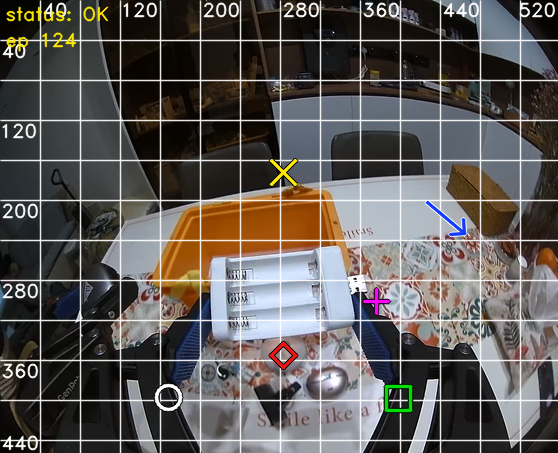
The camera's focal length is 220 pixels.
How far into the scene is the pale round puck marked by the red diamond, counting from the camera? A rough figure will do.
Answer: Roughly 297 millimetres from the viewpoint.
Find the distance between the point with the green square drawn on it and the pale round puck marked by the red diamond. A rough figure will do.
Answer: 289 millimetres or so.
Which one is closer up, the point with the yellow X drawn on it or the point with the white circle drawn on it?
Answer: The point with the white circle drawn on it is closest.
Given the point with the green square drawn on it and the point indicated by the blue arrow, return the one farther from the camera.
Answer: That's the point indicated by the blue arrow.
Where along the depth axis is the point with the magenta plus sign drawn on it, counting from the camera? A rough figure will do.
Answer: Close to 370 millimetres.
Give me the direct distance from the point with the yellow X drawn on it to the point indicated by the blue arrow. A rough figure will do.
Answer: It's about 908 millimetres.
